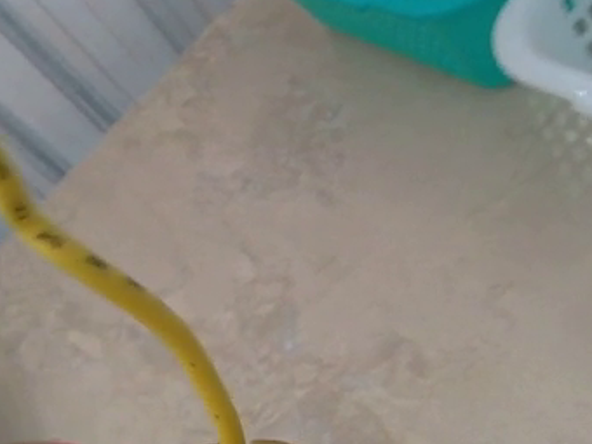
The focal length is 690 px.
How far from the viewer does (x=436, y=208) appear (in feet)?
1.341

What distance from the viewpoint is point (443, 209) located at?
0.406 m

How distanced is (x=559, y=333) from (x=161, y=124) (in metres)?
0.390

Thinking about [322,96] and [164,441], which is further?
[322,96]

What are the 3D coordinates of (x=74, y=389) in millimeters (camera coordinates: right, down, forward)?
(-156, 118, 470)

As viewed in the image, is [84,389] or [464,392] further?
[84,389]

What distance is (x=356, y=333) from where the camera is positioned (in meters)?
0.387

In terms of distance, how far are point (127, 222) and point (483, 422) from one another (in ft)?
1.078

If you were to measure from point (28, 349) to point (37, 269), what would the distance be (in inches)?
3.23

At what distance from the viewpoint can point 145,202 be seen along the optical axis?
552 mm

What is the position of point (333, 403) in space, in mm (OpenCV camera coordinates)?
(20, 97, 370)

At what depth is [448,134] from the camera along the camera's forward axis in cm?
43.5

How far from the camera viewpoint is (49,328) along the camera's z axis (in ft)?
1.712

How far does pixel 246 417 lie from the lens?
15.38 inches

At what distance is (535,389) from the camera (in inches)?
12.76

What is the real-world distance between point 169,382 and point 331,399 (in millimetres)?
117

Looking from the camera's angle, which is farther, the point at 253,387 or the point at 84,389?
the point at 84,389

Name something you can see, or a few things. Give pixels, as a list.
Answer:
- yellow cable (20, 223)
